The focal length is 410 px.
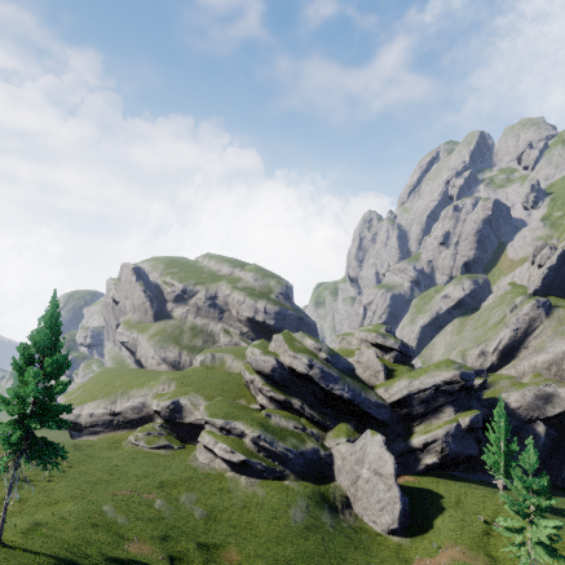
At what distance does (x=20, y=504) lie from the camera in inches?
1225

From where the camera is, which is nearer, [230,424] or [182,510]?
[182,510]

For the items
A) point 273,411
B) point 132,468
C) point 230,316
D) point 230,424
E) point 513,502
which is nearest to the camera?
point 513,502

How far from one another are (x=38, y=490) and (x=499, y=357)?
65.0m

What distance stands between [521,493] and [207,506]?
2548 centimetres

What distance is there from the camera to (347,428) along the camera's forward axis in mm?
51020

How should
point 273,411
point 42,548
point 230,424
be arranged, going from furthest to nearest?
point 273,411, point 230,424, point 42,548

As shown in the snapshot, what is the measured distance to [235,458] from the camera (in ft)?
144

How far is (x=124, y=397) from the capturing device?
5542 cm

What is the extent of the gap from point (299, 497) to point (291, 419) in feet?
31.2

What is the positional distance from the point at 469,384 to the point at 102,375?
52.0 meters

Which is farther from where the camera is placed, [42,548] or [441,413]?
[441,413]

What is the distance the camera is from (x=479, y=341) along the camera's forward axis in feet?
234

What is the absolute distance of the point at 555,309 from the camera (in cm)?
7305

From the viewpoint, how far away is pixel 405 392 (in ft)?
175

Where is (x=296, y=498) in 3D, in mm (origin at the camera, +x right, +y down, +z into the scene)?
(1066, 21171, 41744)

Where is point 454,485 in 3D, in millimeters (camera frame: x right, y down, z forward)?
(18423, 22328, 48814)

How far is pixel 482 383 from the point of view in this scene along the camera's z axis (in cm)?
6084

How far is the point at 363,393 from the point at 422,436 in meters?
7.98

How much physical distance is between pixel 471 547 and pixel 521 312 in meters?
42.9

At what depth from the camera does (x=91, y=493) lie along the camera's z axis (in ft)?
113

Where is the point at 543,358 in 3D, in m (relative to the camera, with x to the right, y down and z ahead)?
(34.67, 10.32, 60.70)

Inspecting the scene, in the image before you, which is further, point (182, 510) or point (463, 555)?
point (463, 555)
